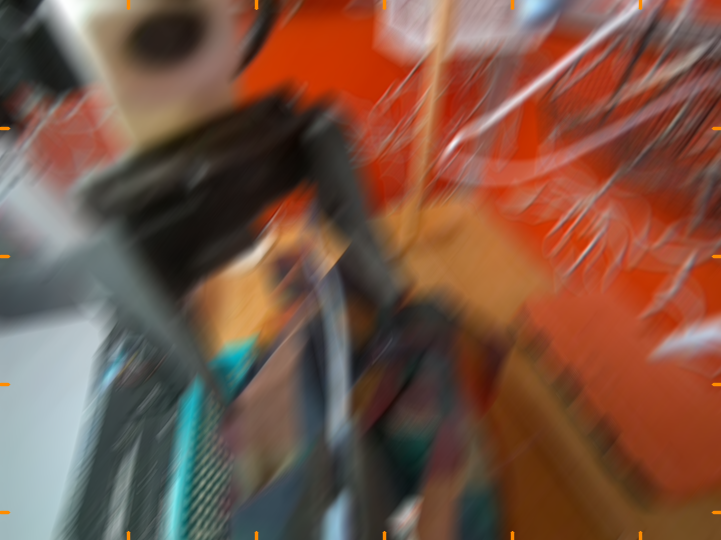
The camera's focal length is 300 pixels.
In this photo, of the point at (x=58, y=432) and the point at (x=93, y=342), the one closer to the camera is the point at (x=58, y=432).
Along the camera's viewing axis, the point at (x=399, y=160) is 78 centimetres out.
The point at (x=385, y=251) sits 14 centimetres from the camera.
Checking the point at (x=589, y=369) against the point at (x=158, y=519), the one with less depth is the point at (x=158, y=519).
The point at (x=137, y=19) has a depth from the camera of 6 centimetres.
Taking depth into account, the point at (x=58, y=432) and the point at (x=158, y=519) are 20 centimetres apart.
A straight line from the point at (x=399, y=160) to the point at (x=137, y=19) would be 76 centimetres long.
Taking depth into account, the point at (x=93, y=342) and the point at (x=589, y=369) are 78 centimetres apart.
